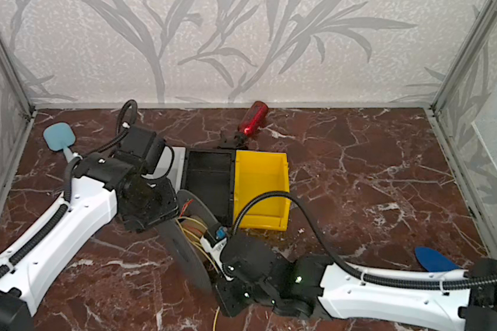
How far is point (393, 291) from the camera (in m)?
0.514
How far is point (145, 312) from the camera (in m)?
0.870
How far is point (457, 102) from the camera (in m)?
1.209
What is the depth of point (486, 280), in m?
0.463
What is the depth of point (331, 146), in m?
1.152
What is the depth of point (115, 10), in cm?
104.8
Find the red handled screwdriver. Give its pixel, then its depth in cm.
(257, 115), 118.3 cm
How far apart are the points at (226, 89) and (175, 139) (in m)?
0.214
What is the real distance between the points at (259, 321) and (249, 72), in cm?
64.5
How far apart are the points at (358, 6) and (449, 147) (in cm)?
48.1
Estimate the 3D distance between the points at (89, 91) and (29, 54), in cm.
18.8
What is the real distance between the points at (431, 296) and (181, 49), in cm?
84.4
